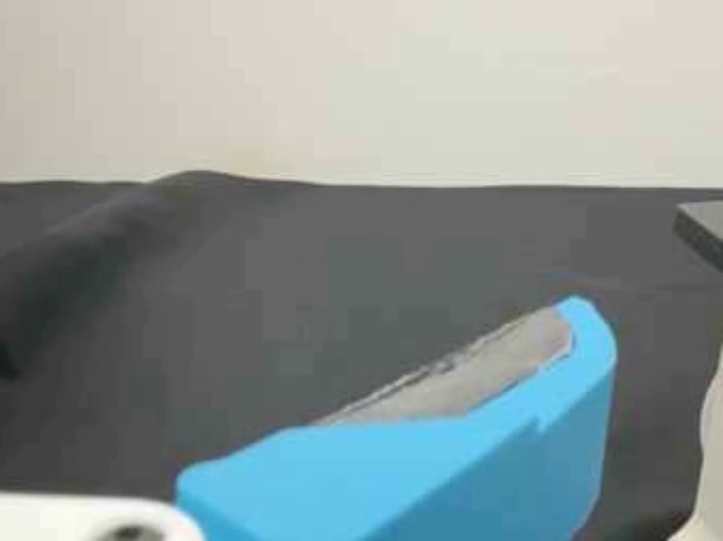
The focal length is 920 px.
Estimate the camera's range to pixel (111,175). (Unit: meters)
Roughly 0.985 m.
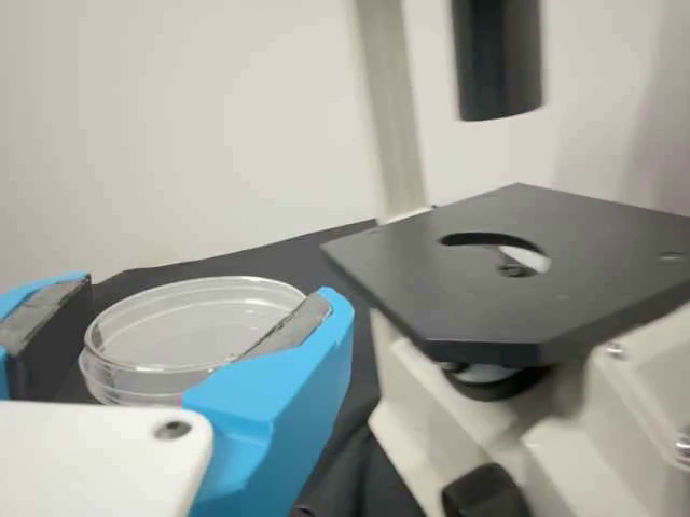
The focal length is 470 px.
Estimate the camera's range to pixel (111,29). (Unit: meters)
Roughly 0.757 m.
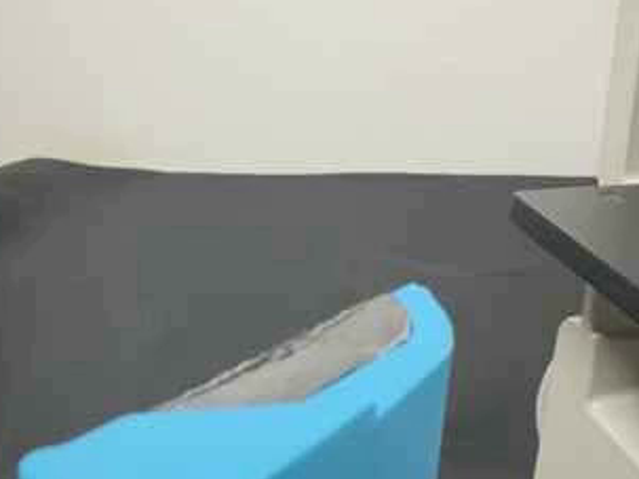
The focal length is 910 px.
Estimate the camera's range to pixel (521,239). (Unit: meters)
Roughly 0.793 m.
